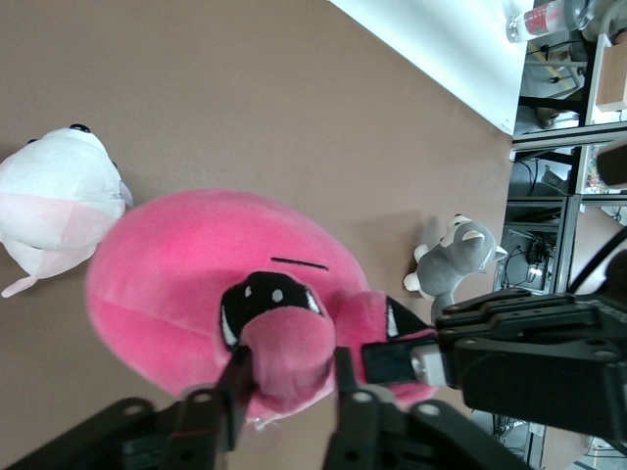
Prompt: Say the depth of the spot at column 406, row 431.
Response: About 10.8 centimetres

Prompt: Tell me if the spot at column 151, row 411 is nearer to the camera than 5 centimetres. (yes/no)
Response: No

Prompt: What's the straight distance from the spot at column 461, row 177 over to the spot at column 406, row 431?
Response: About 94.4 centimetres

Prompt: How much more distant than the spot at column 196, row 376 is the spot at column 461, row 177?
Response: About 77.9 centimetres

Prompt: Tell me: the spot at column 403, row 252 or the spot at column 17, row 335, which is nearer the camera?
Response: The spot at column 17, row 335

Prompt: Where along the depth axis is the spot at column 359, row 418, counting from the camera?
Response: About 10.6 centimetres

